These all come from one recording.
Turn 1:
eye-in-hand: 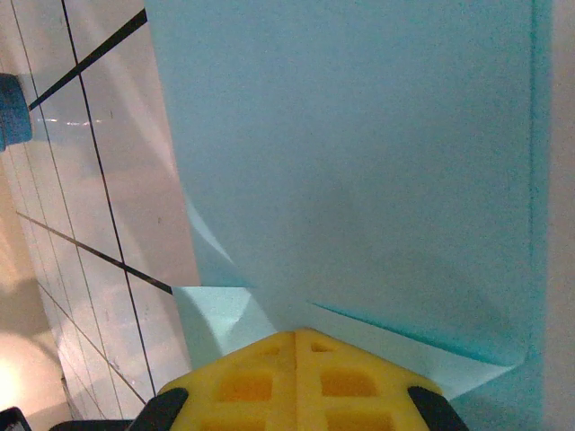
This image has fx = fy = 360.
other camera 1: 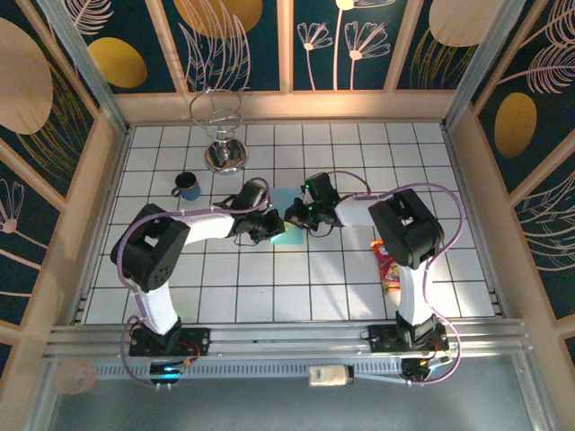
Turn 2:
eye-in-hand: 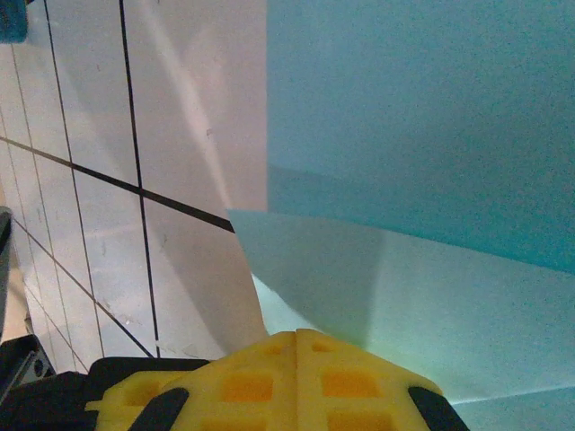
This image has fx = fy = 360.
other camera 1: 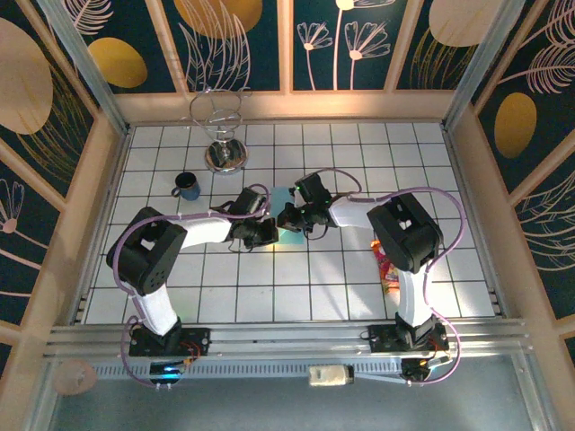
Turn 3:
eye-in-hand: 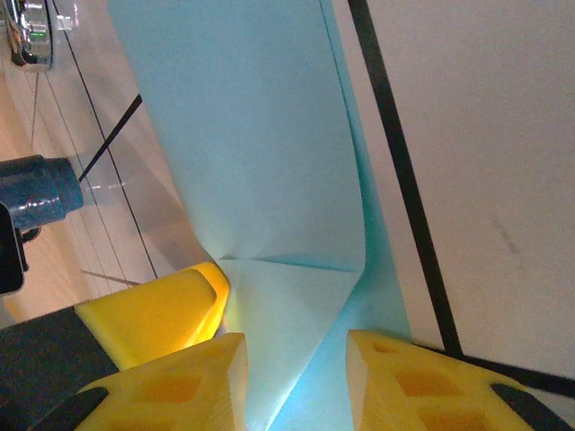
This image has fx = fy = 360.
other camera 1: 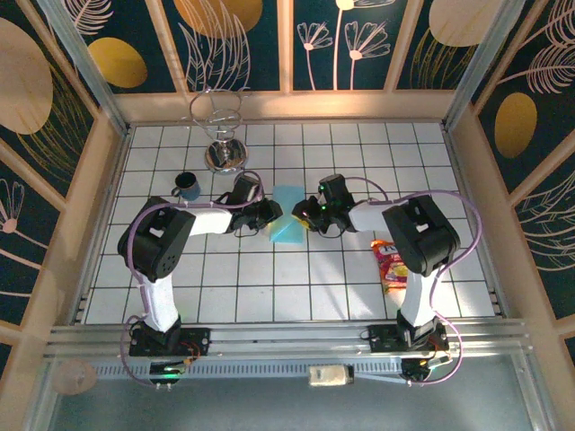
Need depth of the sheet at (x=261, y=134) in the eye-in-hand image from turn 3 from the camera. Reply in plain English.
10.0 centimetres from the camera.
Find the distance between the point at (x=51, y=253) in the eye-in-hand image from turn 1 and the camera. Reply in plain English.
The camera is 35.3 centimetres from the point at (x=51, y=253) in the eye-in-hand image from turn 1.
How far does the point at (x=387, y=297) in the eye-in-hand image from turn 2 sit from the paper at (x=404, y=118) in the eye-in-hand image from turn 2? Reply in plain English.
Best guess: 4.2 centimetres.
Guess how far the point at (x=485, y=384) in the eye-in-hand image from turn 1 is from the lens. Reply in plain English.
Its depth is about 6.1 centimetres.
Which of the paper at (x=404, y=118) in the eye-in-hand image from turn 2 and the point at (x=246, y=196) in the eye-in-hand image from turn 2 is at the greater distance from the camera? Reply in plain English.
That would be the point at (x=246, y=196) in the eye-in-hand image from turn 2.
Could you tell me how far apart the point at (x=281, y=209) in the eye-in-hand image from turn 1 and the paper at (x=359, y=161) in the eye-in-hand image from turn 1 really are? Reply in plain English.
Close to 2.6 centimetres.
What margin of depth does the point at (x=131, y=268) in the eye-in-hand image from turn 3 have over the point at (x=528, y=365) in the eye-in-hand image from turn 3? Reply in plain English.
The point at (x=131, y=268) in the eye-in-hand image from turn 3 is farther by 21.6 centimetres.
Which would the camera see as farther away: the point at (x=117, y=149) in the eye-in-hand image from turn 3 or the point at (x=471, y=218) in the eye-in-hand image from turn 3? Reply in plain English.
That's the point at (x=117, y=149) in the eye-in-hand image from turn 3.
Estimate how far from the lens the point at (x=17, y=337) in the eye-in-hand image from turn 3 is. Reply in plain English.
Estimated at 10.3 centimetres.
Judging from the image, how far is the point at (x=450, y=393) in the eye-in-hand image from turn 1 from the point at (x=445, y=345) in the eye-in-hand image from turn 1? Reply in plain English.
roughly 1.0 centimetres
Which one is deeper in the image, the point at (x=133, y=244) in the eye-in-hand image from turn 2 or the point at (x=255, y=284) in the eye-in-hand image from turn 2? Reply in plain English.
The point at (x=133, y=244) in the eye-in-hand image from turn 2.
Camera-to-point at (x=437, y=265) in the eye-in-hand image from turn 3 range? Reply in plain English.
Approximately 7.1 centimetres.
